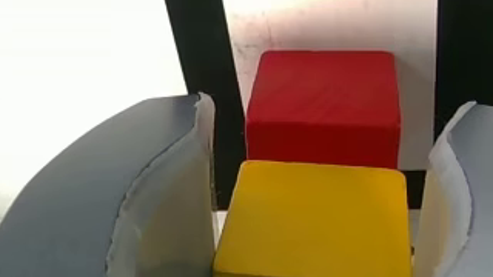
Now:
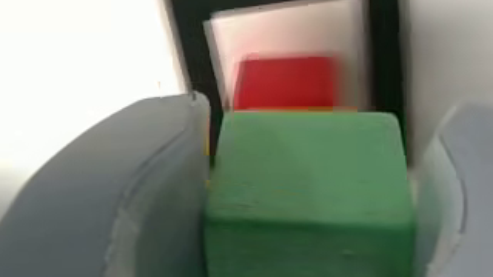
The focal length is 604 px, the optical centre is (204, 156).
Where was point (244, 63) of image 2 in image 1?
[266, 60]
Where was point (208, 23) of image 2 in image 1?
[226, 0]
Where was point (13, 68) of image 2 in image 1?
out of view
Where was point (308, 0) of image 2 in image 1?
out of view
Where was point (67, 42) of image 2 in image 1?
[31, 21]
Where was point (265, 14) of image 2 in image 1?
out of view
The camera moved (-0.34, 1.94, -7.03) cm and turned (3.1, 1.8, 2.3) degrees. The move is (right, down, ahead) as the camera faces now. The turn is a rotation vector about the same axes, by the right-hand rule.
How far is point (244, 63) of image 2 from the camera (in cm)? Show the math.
In image 1: (266, 60)
Lens distortion: small
With the camera's turn undone = (266, 60) rotated by (-3.1, -1.8, -2.3) degrees = (243, 91)
Parallax in y = 91 - 63 = 28 px
Pixels from centre = 91 - 156 = -65 px
Depth = (focal length × move down - pixels from centre × move ahead) / parallax = (604 × 1.94 - (-65) × (-7.03)) / 28 = (1171.76 - 456.95) / 28 = 714.81 / 28 = 25.5 cm
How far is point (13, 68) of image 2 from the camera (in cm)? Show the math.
In image 1: out of view, so can't triangulate
Depth ≈ 28.1 cm
